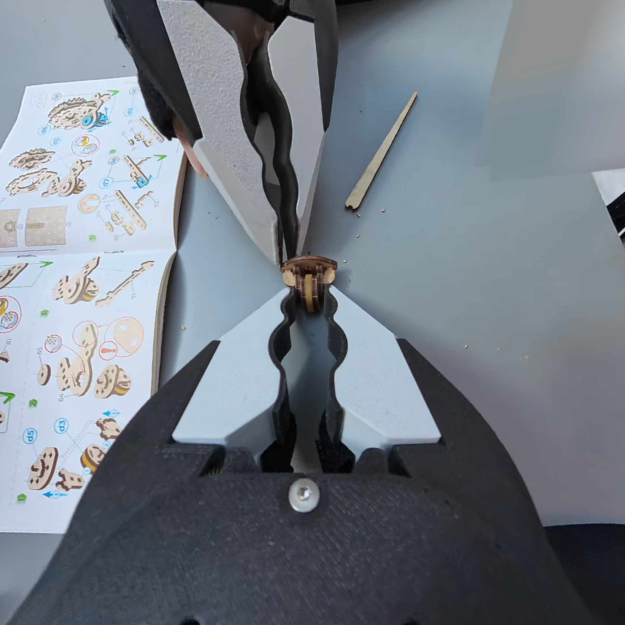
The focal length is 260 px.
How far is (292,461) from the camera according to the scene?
13.5 centimetres

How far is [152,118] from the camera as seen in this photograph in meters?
0.12

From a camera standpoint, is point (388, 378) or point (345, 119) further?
point (345, 119)

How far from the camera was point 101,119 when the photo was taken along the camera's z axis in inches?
7.87

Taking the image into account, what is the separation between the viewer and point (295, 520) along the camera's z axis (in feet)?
0.15

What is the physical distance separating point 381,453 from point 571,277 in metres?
0.17

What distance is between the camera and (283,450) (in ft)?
0.45

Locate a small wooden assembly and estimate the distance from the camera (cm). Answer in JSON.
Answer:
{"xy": [308, 270], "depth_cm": 14.5}

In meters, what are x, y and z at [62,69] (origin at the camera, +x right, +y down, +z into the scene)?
(-0.207, -0.202, 0.218)

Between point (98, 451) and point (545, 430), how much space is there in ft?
0.75

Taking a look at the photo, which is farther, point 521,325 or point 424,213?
point 424,213

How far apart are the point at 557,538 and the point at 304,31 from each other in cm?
24.9

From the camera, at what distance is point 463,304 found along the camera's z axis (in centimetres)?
15.1

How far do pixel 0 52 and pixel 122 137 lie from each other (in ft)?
0.55

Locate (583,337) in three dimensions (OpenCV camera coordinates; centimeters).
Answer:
(14.7, 1.4, 14.2)

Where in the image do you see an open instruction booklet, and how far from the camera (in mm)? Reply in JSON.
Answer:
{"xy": [84, 236], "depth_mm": 172}

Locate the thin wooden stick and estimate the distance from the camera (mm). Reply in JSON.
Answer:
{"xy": [382, 152], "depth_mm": 176}

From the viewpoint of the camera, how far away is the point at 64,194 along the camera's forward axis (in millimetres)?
178

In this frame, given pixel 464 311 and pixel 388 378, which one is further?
pixel 464 311

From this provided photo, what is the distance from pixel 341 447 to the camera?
0.13m
